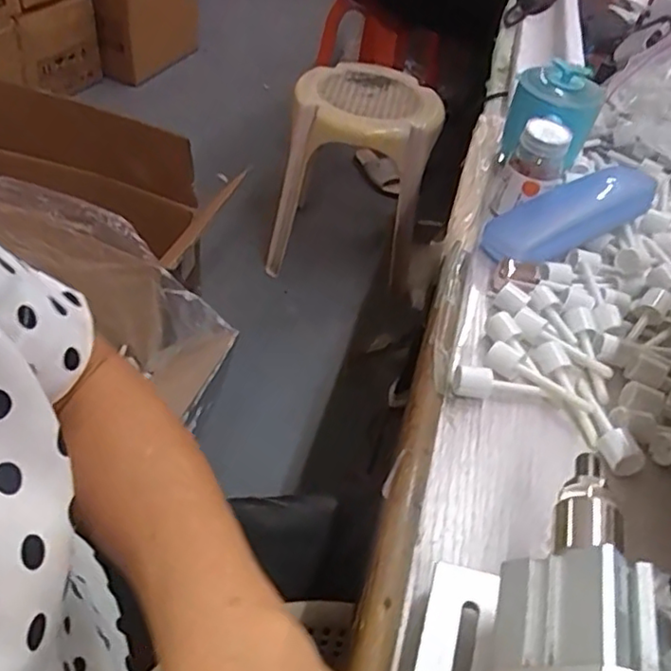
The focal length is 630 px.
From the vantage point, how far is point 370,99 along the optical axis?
1.443 metres

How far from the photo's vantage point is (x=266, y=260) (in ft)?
5.153

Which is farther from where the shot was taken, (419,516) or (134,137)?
(134,137)

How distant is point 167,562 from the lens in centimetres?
24.3

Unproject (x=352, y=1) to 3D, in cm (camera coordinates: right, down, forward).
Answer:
(5.4, -108.8, 205.6)

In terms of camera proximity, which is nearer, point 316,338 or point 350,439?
point 350,439

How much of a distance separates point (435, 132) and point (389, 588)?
128.6cm

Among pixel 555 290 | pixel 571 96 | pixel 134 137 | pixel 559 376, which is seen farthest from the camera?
pixel 134 137

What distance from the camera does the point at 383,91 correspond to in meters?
1.459

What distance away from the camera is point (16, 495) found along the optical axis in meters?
0.216

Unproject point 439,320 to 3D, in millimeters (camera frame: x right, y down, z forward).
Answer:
(75, -11, 457)

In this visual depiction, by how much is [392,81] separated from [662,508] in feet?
4.267

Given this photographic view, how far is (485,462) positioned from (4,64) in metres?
1.393

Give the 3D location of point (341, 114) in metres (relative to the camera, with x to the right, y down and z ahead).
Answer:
(0.013, -0.475, 1.357)

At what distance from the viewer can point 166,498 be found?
0.867ft

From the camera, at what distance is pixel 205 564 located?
0.240 m

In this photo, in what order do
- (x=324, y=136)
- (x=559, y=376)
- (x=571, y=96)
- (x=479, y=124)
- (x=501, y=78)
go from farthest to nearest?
1. (x=324, y=136)
2. (x=501, y=78)
3. (x=479, y=124)
4. (x=571, y=96)
5. (x=559, y=376)

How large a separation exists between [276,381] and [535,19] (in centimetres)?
81.6

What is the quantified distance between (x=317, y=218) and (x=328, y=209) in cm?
4.4

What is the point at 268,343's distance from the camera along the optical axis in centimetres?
139.6

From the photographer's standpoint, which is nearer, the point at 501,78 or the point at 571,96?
the point at 571,96

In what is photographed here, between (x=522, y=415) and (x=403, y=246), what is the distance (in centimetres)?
123.7

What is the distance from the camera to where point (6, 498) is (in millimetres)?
212
